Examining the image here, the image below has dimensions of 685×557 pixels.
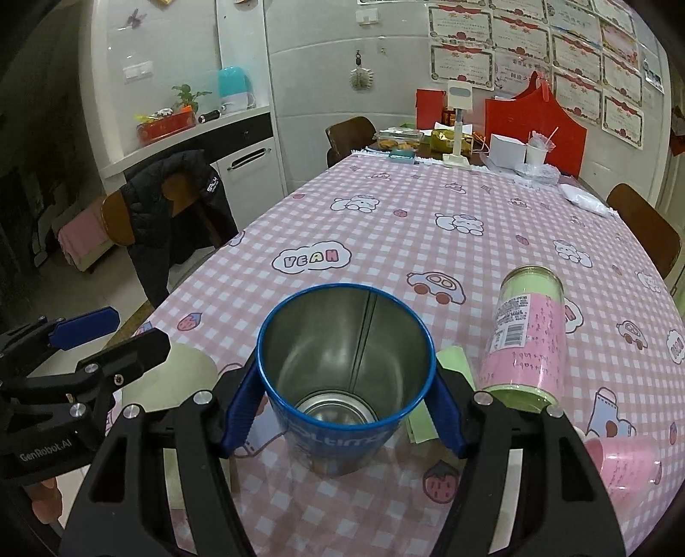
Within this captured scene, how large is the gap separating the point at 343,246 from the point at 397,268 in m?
0.078

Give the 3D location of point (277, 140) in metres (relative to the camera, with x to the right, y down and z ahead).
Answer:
(-0.360, -0.777, 1.315)

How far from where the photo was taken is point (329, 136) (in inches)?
26.72

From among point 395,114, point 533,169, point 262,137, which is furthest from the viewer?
point 262,137

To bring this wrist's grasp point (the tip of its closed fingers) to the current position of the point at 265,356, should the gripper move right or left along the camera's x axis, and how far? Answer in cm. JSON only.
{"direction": "left", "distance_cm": 3.1}

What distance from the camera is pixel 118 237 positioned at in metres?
0.578

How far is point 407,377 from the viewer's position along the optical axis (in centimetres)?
11.0

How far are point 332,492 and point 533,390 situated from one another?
139 mm

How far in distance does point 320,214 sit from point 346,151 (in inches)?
16.36

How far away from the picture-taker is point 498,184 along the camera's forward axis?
50.3 centimetres

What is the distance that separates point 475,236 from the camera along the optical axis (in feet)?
1.124

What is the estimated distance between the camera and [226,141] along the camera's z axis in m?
1.017

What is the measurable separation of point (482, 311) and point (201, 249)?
105.4 cm

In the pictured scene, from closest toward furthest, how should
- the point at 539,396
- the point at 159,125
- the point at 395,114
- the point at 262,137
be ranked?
the point at 539,396 → the point at 159,125 → the point at 395,114 → the point at 262,137

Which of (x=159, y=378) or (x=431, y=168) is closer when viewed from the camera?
(x=159, y=378)

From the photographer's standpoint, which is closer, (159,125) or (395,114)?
(159,125)

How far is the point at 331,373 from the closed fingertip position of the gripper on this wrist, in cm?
1.5

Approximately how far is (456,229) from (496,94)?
92.2cm

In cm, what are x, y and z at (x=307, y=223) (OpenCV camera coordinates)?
(-5.2, -8.5, 39.6)

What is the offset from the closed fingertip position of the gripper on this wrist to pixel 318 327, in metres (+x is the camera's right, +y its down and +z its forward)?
(-0.012, -0.014, -0.009)

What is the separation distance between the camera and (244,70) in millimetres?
1048

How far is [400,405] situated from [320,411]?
47 mm

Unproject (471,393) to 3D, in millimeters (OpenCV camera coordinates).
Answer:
(44, 39, 76)

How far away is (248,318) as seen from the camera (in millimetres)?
255

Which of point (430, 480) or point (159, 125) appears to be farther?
point (159, 125)

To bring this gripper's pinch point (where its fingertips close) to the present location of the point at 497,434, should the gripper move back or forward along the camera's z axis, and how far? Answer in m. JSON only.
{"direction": "back", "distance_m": 0.075}

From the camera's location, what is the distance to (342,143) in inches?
28.40
